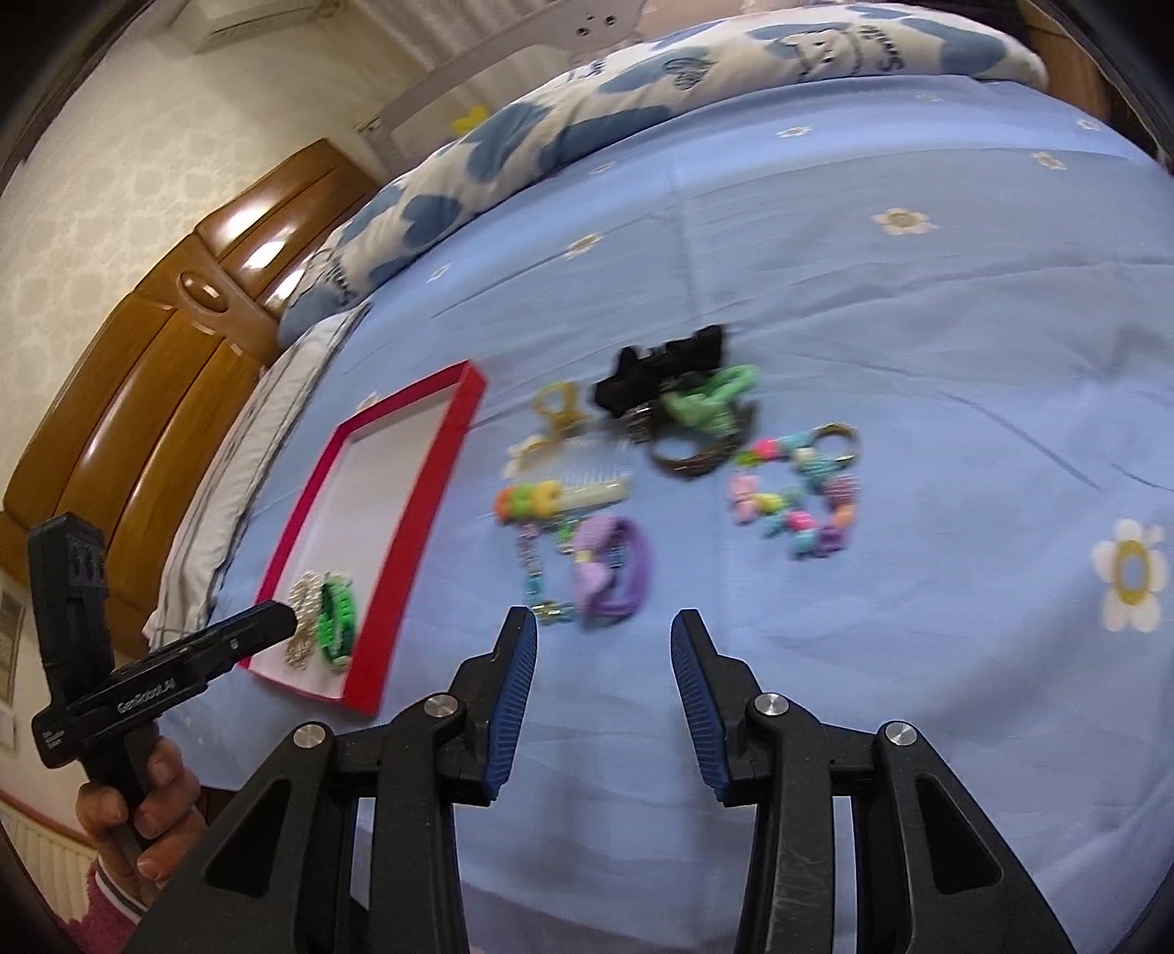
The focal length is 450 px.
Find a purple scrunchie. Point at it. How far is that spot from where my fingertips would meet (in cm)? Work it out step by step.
Where the fingertips would meet: at (600, 628), depth ≈ 12.9 cm
Purple scrunchie: at (601, 531), depth ≈ 20.5 cm
Forward = object depth − fingertip depth = 20.5 − 12.9 = 7.6 cm
Right of the fingertips ≈ 0.1 cm
Down from the fingertips ≈ -2.4 cm
Distance = √(forward² + right² + down²) = √(7.6² + 0.1² + (-2.4)²) = 8.0 cm
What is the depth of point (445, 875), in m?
0.043
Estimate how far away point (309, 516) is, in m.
0.404
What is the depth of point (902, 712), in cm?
11.4
